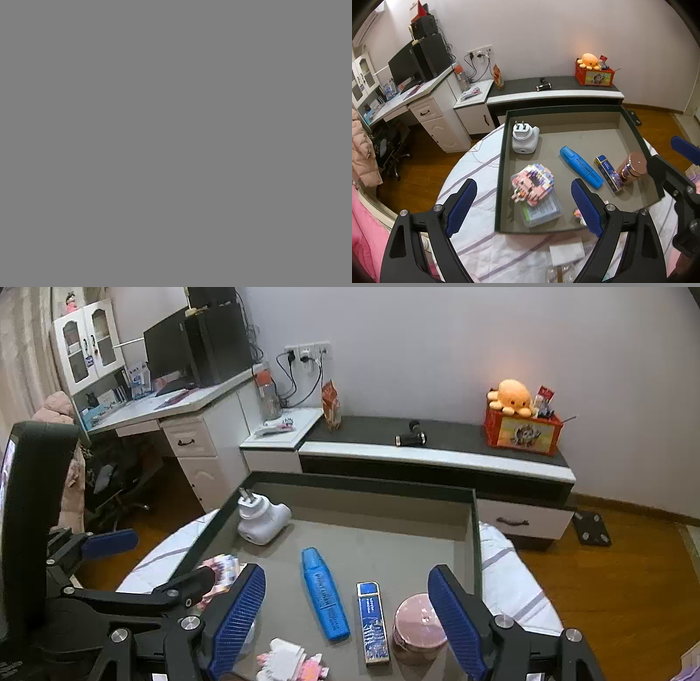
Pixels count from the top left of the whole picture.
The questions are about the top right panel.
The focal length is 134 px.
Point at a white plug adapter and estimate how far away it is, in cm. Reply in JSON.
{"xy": [525, 139], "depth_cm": 24.3}
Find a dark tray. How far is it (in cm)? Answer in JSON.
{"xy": [502, 166], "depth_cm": 20.9}
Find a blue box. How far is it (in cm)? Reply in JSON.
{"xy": [609, 174], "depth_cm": 19.8}
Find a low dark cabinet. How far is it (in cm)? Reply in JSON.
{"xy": [554, 89], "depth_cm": 97.5}
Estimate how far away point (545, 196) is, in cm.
16.7
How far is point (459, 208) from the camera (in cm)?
7.4
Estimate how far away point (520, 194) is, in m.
0.172
